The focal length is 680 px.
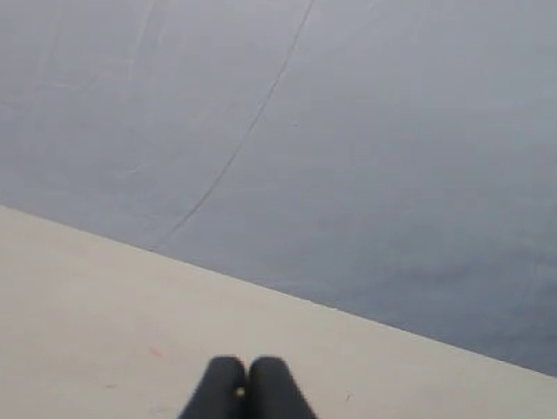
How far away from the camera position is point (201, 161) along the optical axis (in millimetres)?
806

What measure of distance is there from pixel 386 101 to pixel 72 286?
1.395 ft

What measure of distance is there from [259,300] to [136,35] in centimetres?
32.6

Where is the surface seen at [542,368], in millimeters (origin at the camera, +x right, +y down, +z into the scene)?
(351, 212, 930)

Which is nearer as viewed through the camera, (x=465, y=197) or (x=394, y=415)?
(x=394, y=415)

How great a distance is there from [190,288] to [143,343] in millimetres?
122

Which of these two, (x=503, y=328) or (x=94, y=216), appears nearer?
(x=94, y=216)

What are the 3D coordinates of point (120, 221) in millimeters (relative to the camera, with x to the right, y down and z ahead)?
(-191, 15, 815)

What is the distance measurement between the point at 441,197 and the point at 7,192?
1.710ft

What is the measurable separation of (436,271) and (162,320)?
42.0 centimetres

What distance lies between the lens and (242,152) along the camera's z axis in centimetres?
80.8

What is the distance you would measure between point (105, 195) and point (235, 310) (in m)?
0.256

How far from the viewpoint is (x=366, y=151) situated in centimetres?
82.3

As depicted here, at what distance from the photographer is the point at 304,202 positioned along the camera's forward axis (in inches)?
32.84

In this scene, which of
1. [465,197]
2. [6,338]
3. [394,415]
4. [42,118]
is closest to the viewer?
[6,338]

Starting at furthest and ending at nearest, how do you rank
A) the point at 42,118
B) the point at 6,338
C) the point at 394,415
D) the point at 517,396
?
the point at 42,118, the point at 517,396, the point at 394,415, the point at 6,338

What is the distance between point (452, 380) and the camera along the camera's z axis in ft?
2.179

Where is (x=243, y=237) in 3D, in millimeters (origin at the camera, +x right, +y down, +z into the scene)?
(-43, 34, 839)

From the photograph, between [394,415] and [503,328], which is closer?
[394,415]

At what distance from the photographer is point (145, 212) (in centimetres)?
81.6

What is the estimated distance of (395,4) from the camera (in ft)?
2.546

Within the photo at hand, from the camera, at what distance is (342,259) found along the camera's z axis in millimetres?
860

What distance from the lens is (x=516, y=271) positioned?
0.887 metres
